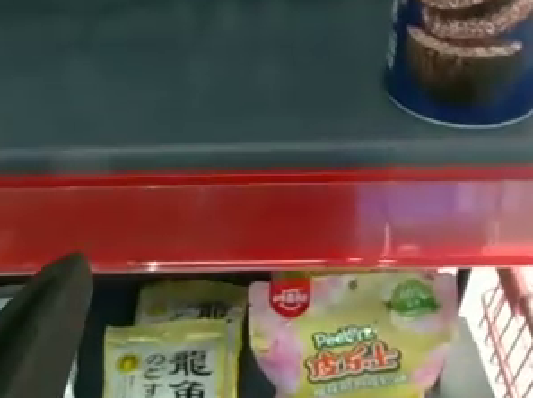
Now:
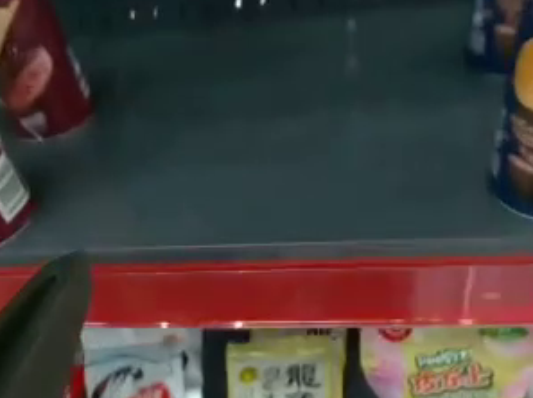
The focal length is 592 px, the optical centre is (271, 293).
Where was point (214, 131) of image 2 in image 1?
[38, 24]
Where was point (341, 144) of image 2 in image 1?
[201, 39]
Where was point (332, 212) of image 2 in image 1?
[175, 112]
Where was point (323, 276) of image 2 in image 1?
[156, 196]
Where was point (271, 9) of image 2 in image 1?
out of view
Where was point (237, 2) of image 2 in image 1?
out of view
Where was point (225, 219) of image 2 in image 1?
[26, 120]
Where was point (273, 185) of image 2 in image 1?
[102, 82]
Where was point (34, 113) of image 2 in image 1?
out of view
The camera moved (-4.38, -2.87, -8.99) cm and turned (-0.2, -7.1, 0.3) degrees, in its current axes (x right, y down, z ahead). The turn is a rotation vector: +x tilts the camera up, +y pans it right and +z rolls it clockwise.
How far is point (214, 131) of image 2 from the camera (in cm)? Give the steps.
Same point in image 1: (38, 24)
Lens distortion: small
With the camera's turn undone = (38, 24) rotated by (0.2, 7.1, -0.3) degrees = (118, 33)
Shift in y = 33 − 131 = -98 px
Pixels from centre = 33 − 293 = -260 px
Depth = (focal length × move down − pixels from centre × move ahead) ÷ shift = (592 × (-2.87) − (-260) × (-8.99)) ÷ (-98) = (-1699.04 − 2337.4) ÷ (-98) = -4036.44 ÷ (-98) = 41.2 cm
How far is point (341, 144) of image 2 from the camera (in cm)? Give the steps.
Same point in image 1: (201, 39)
Lens distortion: small
With the camera's turn undone = (201, 39) rotated by (0.2, 7.1, -0.3) degrees = (273, 39)
Shift in y = 39 − 144 = -105 px
Pixels from centre = 39 − 293 = -254 px
Depth = (focal length × move down − pixels from centre × move ahead) ÷ shift = (592 × (-2.87) − (-254) × (-8.99)) ÷ (-105) = (-1699.04 − 2283.46) ÷ (-105) = -3982.5 ÷ (-105) = 37.9 cm
